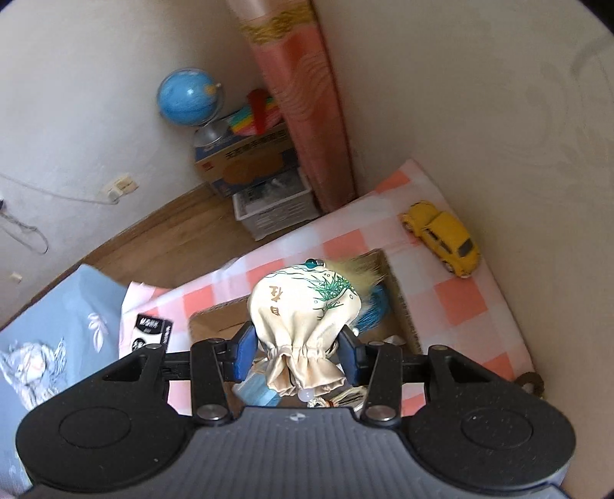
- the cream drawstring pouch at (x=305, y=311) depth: 13.3 centimetres
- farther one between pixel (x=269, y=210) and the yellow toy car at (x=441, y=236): pixel (x=269, y=210)
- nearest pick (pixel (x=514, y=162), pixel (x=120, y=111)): pixel (x=514, y=162)
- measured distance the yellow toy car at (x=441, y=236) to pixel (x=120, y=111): 109.5 centimetres
